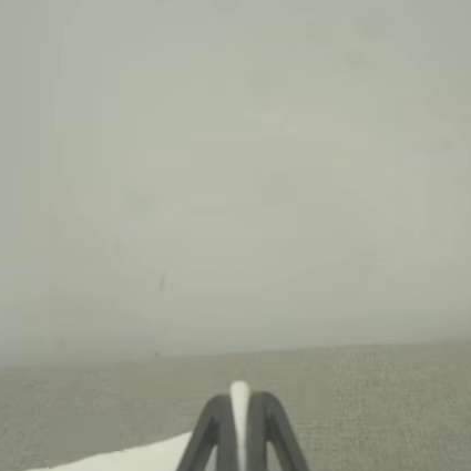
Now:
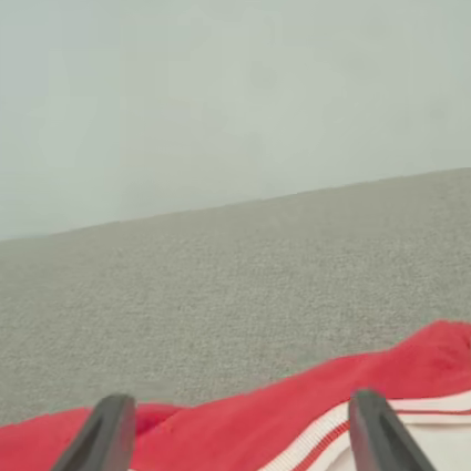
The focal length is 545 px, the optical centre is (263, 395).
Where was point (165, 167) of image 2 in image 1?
[65, 299]
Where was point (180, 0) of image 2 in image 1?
[78, 134]
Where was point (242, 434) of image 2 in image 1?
out of view
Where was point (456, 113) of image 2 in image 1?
[379, 269]
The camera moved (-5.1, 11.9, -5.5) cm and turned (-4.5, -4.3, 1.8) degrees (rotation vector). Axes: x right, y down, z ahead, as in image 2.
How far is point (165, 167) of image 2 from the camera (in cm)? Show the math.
In image 1: (65, 299)
Lens distortion: small
Corrected for the turn = (65, 299) rotated by (4.5, 4.3, -1.8) degrees = (104, 263)
Parallax in y = 263 - 167 = 96 px
Pixels from centre = 263 - 395 = -132 px
Depth = (focal length * move down - pixels from centre * move ahead) / parallax = (545 * 11.9 - (-132) * (-5.5)) / 96 = (6485.5 - 726) / 96 = 5759.5 / 96 = 60.0 cm
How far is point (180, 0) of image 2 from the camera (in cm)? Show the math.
In image 1: (78, 134)
Lens distortion: too large to triangulate
Depth by eye ≈ 50.1 cm
